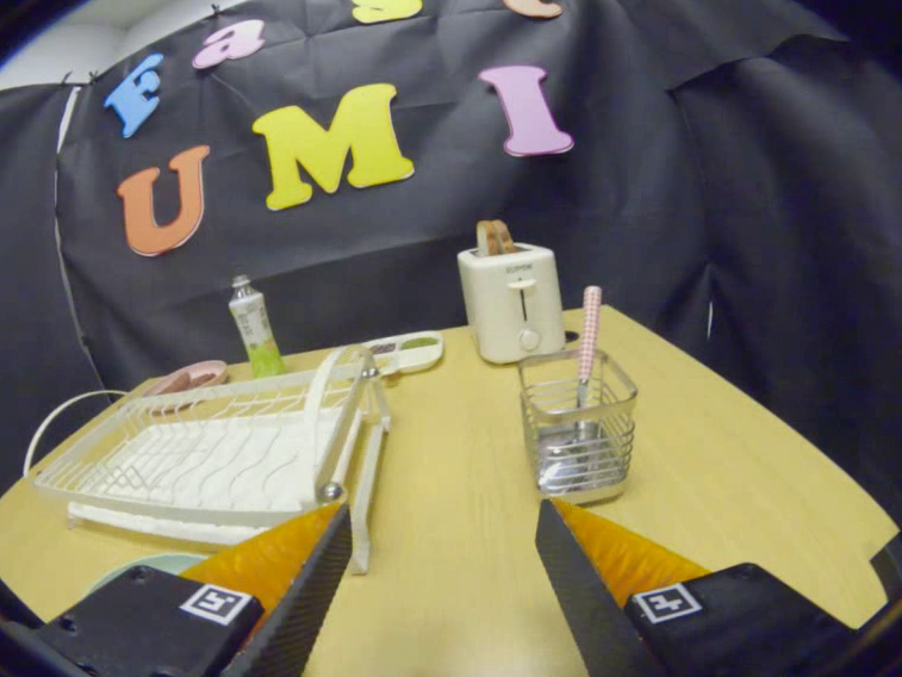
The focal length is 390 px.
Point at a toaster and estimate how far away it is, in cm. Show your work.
Pixel: (509, 280)
Edges: (466, 309), (558, 296)
Size in pixels = sqrt((558 - 466)**2 + (309 - 296)**2) = 93 px
Real size ~ 12.6 cm
Depth = focal length * real size / size in pixels = 390 * 12.6 / 93 = 52.8 cm
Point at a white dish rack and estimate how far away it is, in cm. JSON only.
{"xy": [206, 461], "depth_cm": 35.8}
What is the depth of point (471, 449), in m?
0.348
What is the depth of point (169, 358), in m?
0.827
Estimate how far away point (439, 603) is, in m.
0.182
